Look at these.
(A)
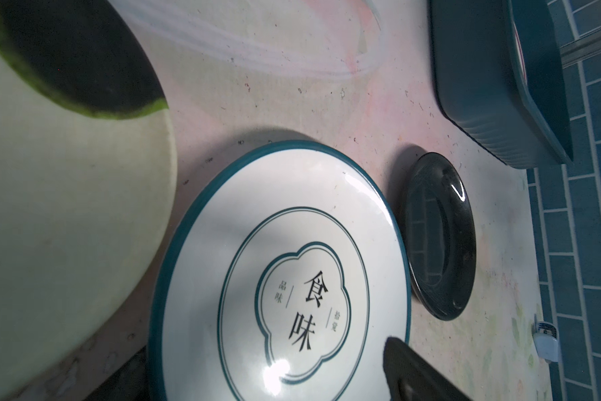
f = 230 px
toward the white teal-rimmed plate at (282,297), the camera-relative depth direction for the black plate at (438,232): closer
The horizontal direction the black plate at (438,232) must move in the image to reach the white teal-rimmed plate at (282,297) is left.
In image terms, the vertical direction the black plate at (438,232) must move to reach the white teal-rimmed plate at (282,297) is down.
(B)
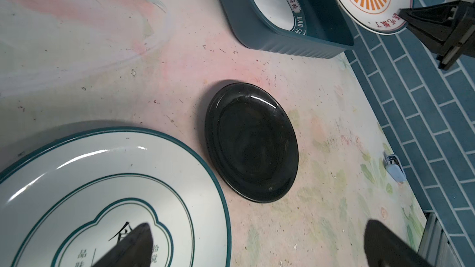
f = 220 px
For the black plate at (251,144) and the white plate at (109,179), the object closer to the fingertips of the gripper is the white plate.
